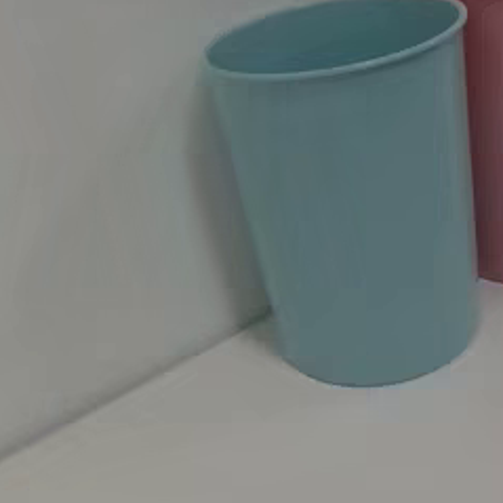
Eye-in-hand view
If the photo were rotated 360 degrees, which side would the light blue bin @ 352,154 end up on, right or left?

Right

For the shortest reach from an image edge to the light blue bin @ 352,154, should the arm enter from the left or right edge?

Right

